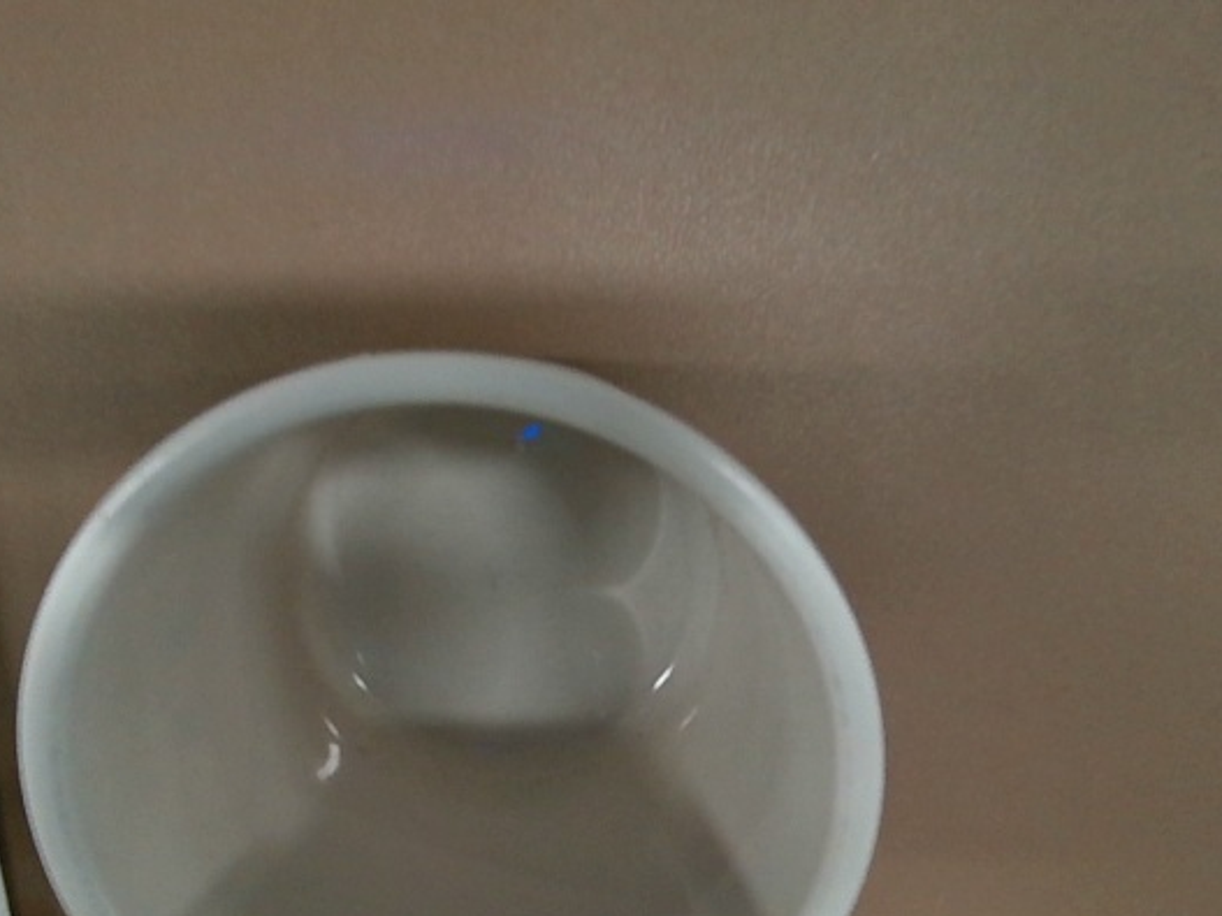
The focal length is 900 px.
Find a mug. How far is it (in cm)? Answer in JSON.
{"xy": [446, 743], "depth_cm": 18.7}
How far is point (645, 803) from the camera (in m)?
0.165
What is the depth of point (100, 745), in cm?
11.3
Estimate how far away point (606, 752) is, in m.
0.183
